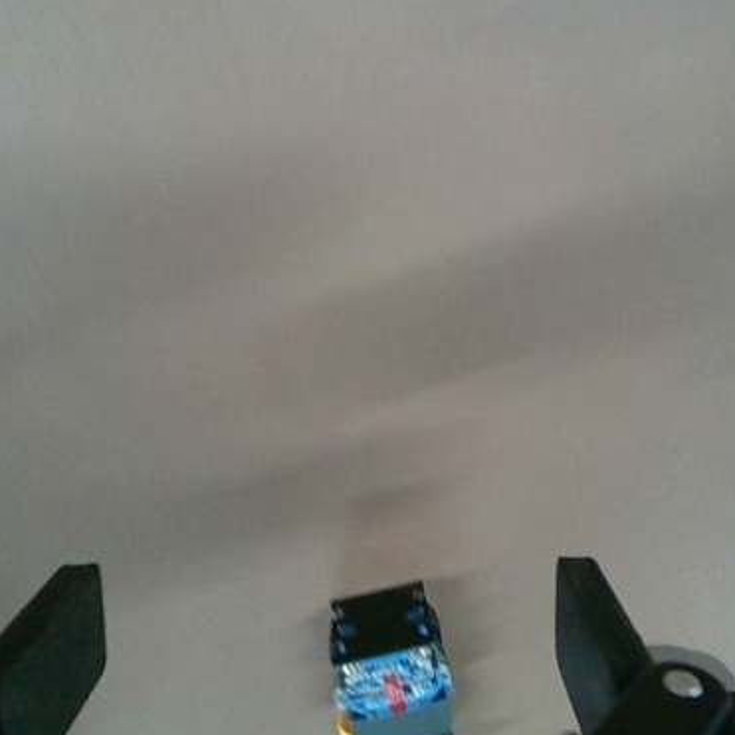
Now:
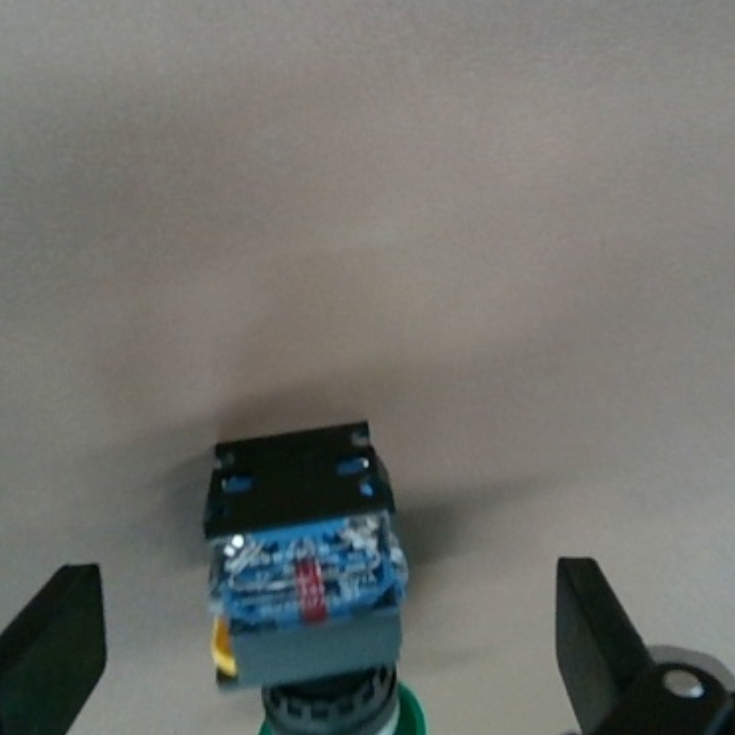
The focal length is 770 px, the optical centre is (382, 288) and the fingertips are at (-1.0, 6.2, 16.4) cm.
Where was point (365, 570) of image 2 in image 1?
[425, 679]
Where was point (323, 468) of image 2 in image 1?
[397, 616]
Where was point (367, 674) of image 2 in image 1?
out of view
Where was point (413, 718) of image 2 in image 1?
out of view
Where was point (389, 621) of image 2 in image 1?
[442, 707]
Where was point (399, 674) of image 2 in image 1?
out of view
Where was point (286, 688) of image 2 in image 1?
out of view
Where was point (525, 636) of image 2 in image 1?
[546, 707]
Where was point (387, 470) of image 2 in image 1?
[436, 614]
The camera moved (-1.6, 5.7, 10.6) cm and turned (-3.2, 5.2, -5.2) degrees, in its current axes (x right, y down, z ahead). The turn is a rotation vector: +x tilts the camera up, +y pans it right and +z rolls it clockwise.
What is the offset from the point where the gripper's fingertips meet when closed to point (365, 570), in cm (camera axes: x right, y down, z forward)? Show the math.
Same point in image 1: (425, 679)
Lens distortion: small
Corrected for the turn = (425, 679) rotated by (3.2, -5.2, 5.2) degrees = (322, 626)
Parallax in y = 626 - 570 = 56 px
Pixels from centre = 626 - 288 = 338 px
Depth = (focal length * move down - pixels from centre * move ahead) / parallax = (770 * 5.7 - 338 * 10.6) / 56 = (4389 - 3582.8) / 56 = 806.2 / 56 = 14.4 cm
Right of the camera = (x - centre x) * depth / focal length = (365 - 382) * 14.4 / 770 = -0.3 cm
Down from the camera = (y - centre y) * depth / focal length = (570 - 288) * 14.4 / 770 = 5.3 cm
Offset = (right, down, depth) - fingertips = (-0.3, 5.3, 14.4) - (-1.0, 6.2, 16.4) = (0.7, -0.9, -2.0) cm
If I closed now, would that point be between the fingertips? maybe
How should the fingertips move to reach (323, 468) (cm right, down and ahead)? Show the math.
Same point in image 1: (397, 616)
Lens distortion: small
Corrected for the turn = (397, 616) rotated by (3.2, -5.2, 5.2) degrees = (300, 564)
Parallax in y = 564 - 468 = 96 px
Pixels from centre = 564 - 288 = 276 px
Depth = (focal length * move down - pixels from centre * move ahead) / parallax = (770 * 5.7 - 276 * 10.6) / 96 = (4389 - 2925.6) / 96 = 1463.4 / 96 = 15.2 cm
Right of the camera = (x - centre x) * depth / focal length = (323 - 382) * 15.2 / 770 = -1.2 cm
Down from the camera = (y - centre y) * depth / focal length = (468 - 288) * 15.2 / 770 = 3.6 cm
Offset = (right, down, depth) - fingertips = (-1.2, 3.6, 15.2) - (-1.0, 6.2, 16.4) = (-0.2, -2.6, -1.2) cm
If I closed now, would that point be between the fingertips? no
